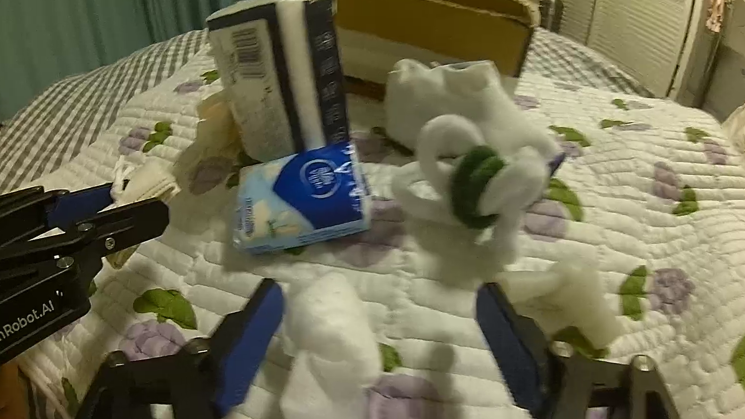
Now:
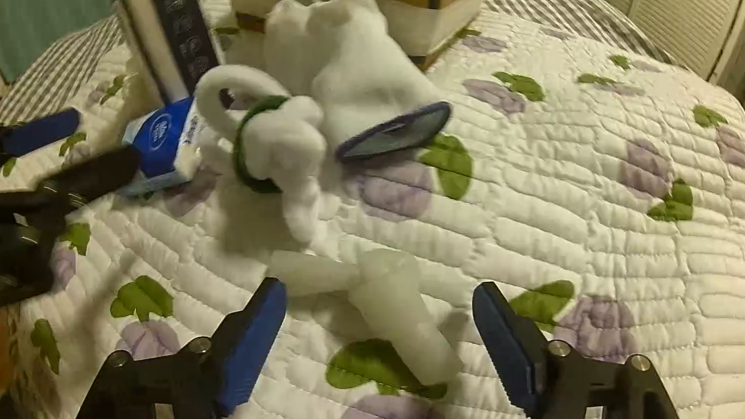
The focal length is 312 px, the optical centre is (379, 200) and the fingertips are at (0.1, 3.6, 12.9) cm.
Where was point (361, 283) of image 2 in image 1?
[565, 285]
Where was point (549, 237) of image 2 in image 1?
[629, 238]
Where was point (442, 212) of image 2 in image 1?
[576, 231]
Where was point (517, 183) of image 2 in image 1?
[605, 205]
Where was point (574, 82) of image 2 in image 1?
[599, 128]
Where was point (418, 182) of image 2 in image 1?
[554, 213]
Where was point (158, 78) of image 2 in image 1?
[298, 123]
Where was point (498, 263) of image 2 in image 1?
[612, 259]
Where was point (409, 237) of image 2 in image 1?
[564, 251]
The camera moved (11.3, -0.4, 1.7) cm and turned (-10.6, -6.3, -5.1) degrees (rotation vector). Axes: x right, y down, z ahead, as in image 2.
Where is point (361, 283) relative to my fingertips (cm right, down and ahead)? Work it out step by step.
In image 1: (565, 285)
Lens distortion: too large to triangulate
Depth by eye ≈ 11.2 cm
Right of the camera = (x - centre x) × depth / focal length = (361 - 379) × 11.2 / 312 = -0.6 cm
Down from the camera = (y - centre y) × depth / focal length = (283 - 200) × 11.2 / 312 = 3.0 cm
Offset = (right, down, depth) - fingertips = (-0.6, 3.0, 11.2) - (0.1, 3.6, 12.9) = (-0.7, -0.6, -1.7) cm
Between the fingers? yes
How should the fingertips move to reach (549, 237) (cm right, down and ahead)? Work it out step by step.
In image 1: (629, 238)
Lens distortion: too large to triangulate
Depth by eye ≈ 13.4 cm
Right of the camera ≈ 8.2 cm
Down from the camera ≈ 1.8 cm
Offset = (right, down, depth) - fingertips = (8.2, 1.8, 13.4) - (0.1, 3.6, 12.9) = (8.1, -1.8, 0.5) cm
Between the fingers? no
